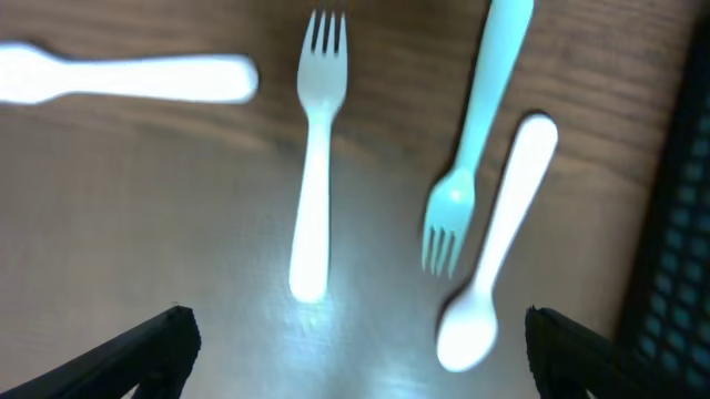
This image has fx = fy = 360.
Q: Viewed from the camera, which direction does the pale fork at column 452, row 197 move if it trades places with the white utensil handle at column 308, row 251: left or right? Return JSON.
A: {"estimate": "left"}
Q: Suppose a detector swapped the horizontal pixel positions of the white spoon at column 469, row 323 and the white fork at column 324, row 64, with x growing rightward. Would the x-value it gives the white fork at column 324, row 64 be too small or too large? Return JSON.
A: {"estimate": "too large"}
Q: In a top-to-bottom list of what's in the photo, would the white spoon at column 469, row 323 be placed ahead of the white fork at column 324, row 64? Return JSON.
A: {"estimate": "no"}
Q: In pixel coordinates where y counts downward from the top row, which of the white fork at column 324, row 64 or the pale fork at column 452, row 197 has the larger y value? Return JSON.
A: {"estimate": "the pale fork"}
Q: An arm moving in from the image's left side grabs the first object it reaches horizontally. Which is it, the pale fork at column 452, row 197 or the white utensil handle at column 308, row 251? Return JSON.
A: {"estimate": "the white utensil handle"}
